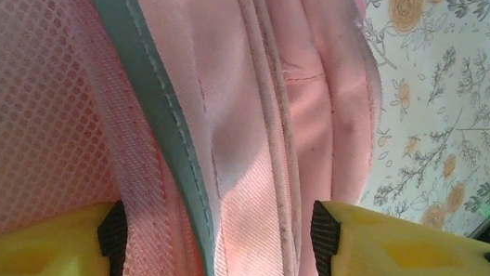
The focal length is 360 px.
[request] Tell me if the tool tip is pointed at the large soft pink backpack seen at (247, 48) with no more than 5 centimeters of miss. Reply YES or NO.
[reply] YES
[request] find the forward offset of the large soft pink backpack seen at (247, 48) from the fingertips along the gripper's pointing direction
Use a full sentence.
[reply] Along where the gripper points, the separation between its tips and the large soft pink backpack seen at (247, 48) is 1.5 inches.
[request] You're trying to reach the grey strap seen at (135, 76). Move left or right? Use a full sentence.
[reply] To center on the grey strap seen at (135, 76), the arm must translate left.
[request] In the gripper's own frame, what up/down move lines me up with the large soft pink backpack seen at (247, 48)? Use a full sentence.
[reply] For the arm to point straight at the large soft pink backpack seen at (247, 48), its up/down shift in the gripper's frame is 1.3 inches up.
